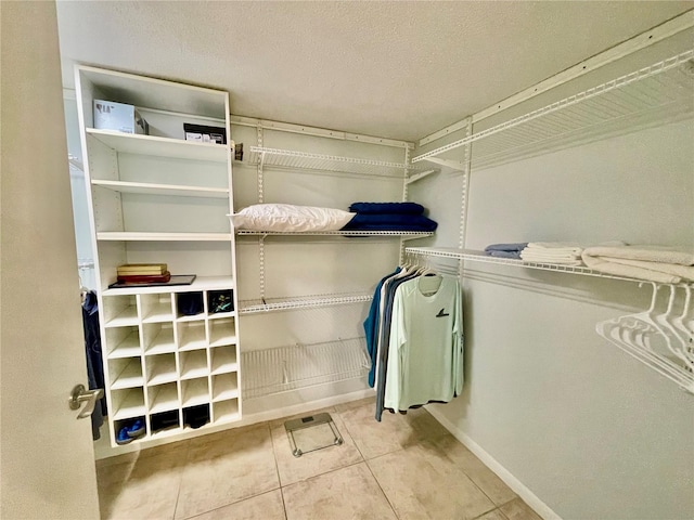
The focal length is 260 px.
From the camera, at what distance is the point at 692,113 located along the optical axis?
2.89ft

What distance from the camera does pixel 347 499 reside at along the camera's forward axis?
4.69 ft

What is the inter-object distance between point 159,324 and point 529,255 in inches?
82.7

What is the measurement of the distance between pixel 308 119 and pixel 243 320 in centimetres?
149

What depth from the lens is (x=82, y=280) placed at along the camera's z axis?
1.61 m

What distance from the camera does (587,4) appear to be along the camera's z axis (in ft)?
2.80

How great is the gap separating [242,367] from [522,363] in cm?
181

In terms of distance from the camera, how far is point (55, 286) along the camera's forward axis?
0.67m

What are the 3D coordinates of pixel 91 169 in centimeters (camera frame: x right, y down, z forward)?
(-126, -45, 129)

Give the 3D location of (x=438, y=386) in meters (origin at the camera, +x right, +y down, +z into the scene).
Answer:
(0.59, 0.81, 1.69)

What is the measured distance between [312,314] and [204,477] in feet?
3.80

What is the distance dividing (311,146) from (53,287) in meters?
1.64

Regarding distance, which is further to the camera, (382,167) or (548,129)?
(382,167)

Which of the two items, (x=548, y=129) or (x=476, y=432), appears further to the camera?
(x=476, y=432)

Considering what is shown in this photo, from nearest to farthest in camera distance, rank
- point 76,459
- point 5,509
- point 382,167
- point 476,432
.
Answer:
1. point 5,509
2. point 76,459
3. point 476,432
4. point 382,167

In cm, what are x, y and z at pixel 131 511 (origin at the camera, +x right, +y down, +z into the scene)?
(-110, 129, 135)

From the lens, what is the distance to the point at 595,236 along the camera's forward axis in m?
1.12

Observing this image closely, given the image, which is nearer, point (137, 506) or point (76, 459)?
point (76, 459)

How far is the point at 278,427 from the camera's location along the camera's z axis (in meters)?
1.95

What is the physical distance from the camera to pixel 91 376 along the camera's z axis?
4.62 ft

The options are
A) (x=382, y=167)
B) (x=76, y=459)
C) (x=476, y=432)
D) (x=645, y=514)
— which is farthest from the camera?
(x=382, y=167)

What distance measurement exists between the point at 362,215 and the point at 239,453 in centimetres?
177

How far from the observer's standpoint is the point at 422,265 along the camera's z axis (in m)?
2.01
